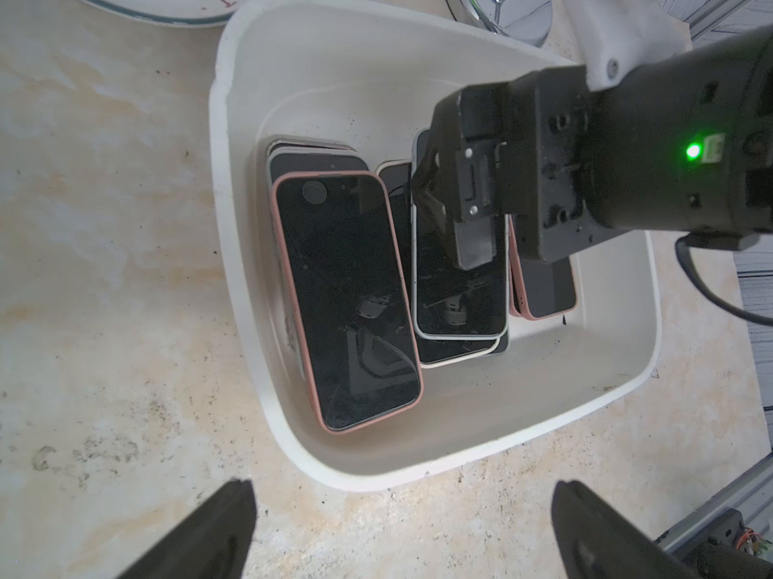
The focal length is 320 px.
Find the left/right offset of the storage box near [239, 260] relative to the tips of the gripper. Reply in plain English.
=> 3 inches to the left or so.
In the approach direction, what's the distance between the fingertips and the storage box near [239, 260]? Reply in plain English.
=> Roughly 3 inches ahead of the tips.
